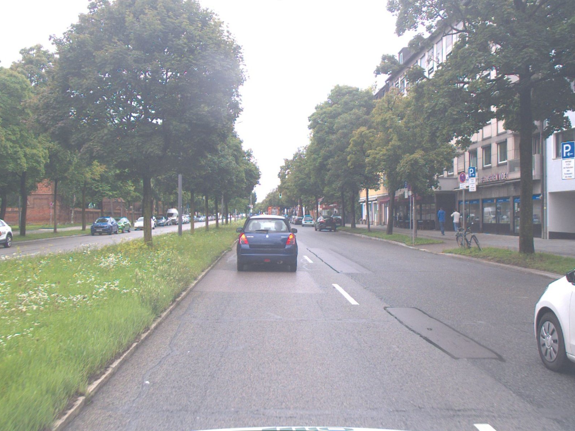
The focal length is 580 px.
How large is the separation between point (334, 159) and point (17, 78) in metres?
23.7

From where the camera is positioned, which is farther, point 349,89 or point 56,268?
point 349,89

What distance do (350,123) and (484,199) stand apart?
12916mm

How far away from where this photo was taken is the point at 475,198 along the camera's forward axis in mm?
40797

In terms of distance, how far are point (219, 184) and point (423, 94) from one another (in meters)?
18.5

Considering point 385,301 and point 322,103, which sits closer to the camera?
point 385,301

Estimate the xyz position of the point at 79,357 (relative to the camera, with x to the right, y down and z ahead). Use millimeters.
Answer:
(-1800, 1174, 4993)

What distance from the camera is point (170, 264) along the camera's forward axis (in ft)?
42.2

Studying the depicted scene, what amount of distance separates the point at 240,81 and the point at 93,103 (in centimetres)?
507

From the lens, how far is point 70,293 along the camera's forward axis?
8.05 metres

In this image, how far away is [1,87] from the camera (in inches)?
1360

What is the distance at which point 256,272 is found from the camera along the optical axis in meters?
15.5

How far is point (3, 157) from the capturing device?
32182mm

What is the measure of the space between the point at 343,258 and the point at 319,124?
34562 mm

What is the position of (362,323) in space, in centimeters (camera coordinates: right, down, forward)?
(107, 146, 829)

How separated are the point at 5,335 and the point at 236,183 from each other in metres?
35.9

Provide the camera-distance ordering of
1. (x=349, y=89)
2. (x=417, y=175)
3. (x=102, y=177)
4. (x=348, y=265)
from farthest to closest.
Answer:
(x=102, y=177)
(x=349, y=89)
(x=417, y=175)
(x=348, y=265)

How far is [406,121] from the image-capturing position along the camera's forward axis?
109ft

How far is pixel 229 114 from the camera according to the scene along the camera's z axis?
19952 millimetres

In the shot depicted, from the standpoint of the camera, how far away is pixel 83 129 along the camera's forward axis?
1877 cm

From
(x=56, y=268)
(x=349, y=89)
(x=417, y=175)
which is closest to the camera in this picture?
(x=56, y=268)

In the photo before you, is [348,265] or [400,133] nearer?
[348,265]

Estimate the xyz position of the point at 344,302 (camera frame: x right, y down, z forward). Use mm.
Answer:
(1025, 1480, 10394)
